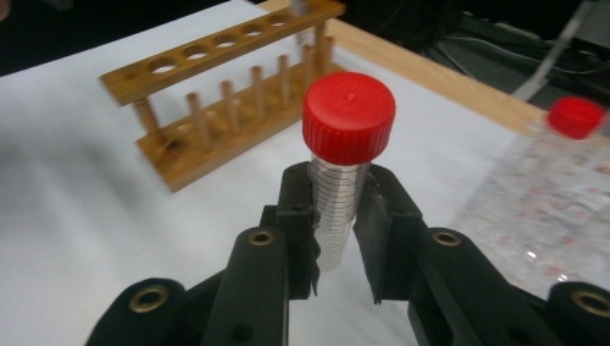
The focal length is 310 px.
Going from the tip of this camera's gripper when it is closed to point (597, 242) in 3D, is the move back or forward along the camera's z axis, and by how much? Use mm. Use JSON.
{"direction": "forward", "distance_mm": 56}

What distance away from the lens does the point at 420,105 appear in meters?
0.355

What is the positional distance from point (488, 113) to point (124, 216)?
409mm

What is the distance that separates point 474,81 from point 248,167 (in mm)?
335

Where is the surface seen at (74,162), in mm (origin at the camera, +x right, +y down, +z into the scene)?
(-217, -10, 293)

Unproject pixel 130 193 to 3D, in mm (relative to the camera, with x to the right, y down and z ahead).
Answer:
(-151, 19, 271)

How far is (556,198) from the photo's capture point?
189 mm

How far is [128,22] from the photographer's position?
65.2 centimetres

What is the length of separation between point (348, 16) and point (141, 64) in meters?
1.426

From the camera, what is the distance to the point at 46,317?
0.203 meters

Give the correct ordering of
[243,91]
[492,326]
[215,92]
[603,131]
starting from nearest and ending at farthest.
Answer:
[492,326]
[603,131]
[243,91]
[215,92]

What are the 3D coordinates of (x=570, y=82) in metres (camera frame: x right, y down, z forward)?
(1.253, -0.421, 1.463)

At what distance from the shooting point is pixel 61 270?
225 mm

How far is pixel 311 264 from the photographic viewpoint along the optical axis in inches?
3.03

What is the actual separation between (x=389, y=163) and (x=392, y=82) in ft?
0.443

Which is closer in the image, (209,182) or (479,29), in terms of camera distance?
(209,182)

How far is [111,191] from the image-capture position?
272 millimetres

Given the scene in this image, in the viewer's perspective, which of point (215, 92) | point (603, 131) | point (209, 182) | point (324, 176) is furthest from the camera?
point (215, 92)

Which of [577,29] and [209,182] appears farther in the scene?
[577,29]

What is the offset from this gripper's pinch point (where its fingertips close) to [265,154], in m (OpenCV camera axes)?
(-0.046, -0.023, 0.190)

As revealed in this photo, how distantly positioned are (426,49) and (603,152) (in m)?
1.650

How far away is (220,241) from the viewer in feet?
0.798

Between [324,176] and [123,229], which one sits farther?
[123,229]

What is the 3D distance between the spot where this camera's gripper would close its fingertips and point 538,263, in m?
0.130

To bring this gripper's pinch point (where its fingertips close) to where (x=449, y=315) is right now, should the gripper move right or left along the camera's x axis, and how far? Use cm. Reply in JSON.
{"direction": "right", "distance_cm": 1.6}

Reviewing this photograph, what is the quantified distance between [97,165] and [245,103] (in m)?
0.152

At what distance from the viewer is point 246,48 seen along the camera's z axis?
0.896 ft
